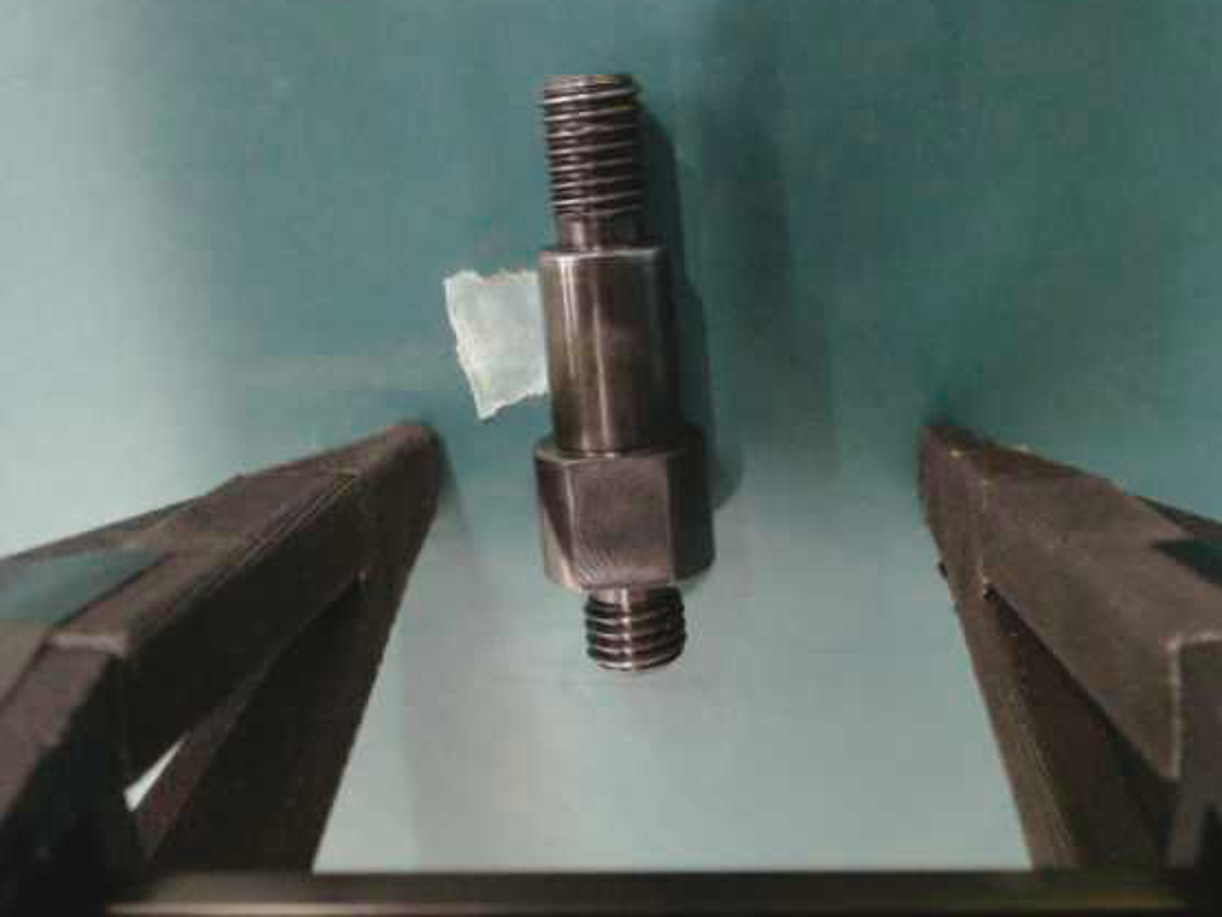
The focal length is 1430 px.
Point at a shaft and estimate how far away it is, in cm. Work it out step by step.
Pixel: (611, 352)
Opposite edges: (587, 77), (637, 669)
Apparent size = sqrt((637 - 587)**2 + (669 - 77)**2) = 594 px
Actual size ~ 6.5 cm
Depth = focal length * actual size / apparent size = 1430 * 6.5 / 594 = 15.6 cm
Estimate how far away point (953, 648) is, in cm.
17.5
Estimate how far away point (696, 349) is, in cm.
16.3
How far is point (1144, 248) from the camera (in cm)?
16.0
